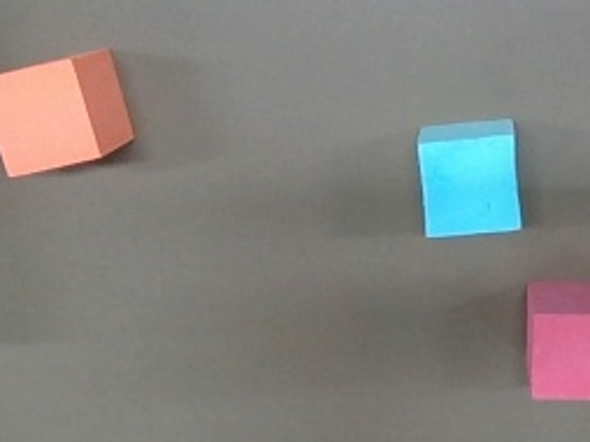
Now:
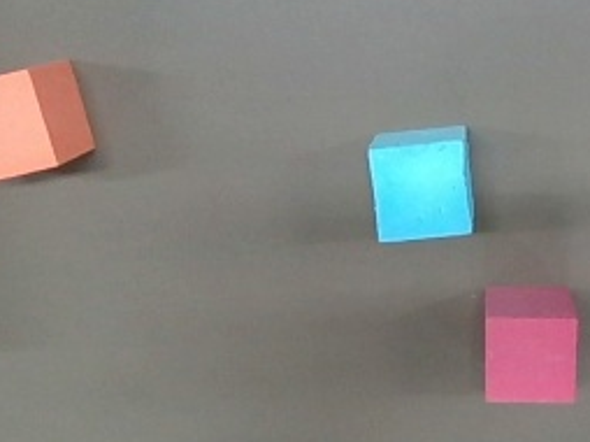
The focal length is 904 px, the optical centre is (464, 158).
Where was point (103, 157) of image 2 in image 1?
[143, 147]
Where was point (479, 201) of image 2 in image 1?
[526, 195]
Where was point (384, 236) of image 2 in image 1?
[432, 231]
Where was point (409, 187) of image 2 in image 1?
[459, 181]
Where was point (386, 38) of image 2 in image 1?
[433, 29]
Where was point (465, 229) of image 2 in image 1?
[514, 224]
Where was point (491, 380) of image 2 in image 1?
[536, 376]
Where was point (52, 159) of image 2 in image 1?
[94, 150]
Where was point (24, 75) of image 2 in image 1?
[66, 64]
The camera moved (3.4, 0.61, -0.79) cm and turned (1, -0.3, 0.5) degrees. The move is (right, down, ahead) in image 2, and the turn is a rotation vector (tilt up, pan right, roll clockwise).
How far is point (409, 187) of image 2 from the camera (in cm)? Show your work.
In image 1: (459, 181)
Lens distortion: small
Without the rotation = (459, 181) rotated by (-1, 0.3, -0.5) degrees = (464, 197)
Parallax in x = 464 - 409 = 55 px
Pixels from centre = 464 - 464 = 0 px
Depth = (focal length * move right - pixels from centre * move ahead) / parallax = (904 * 3.4 - 0 * (-0.79)) / 55 = (3073.6 - 0) / 55 = 3073.6 / 55 = 55.9 cm
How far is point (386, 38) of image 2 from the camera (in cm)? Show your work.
In image 1: (433, 29)
Lens distortion: small
Without the rotation = (433, 29) rotated by (-1, 0.3, -0.5) degrees = (437, 45)
Parallax in x = 437 - 386 = 51 px
Pixels from centre = 437 - 464 = -27 px
Depth = (focal length * move right - pixels from centre * move ahead) / parallax = (904 * 3.4 - (-27) * (-0.79)) / 51 = (3073.6 - 21.33) / 51 = 3052.27 / 51 = 59.8 cm
